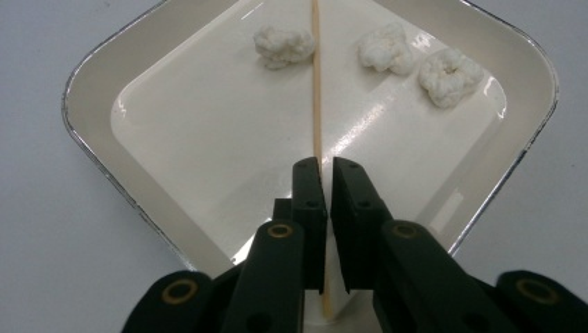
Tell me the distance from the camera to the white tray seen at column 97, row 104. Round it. Looks like 5 inches.
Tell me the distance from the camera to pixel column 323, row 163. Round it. Looks like 5 inches.
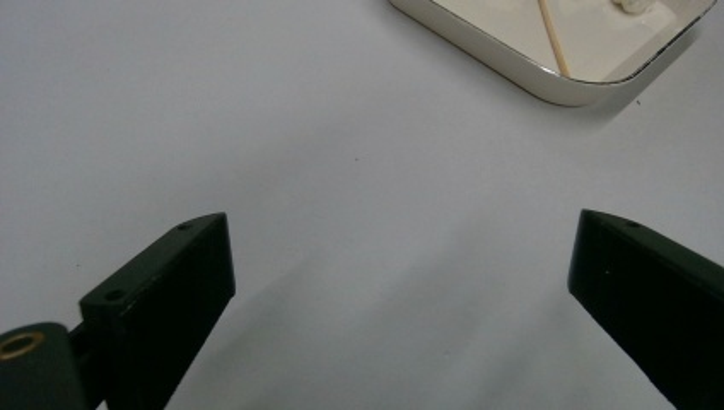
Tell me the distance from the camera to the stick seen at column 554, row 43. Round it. Looks like 8 inches.
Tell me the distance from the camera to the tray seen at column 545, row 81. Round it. Looks like 6 inches.
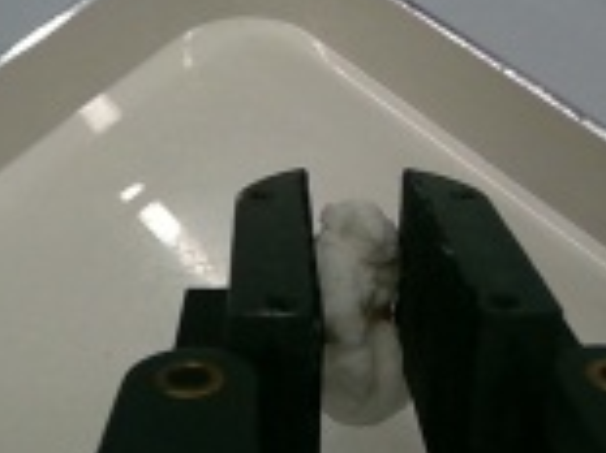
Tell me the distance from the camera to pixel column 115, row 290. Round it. Looks like 6 inches.
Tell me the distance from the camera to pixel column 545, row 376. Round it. Looks like 3 inches.
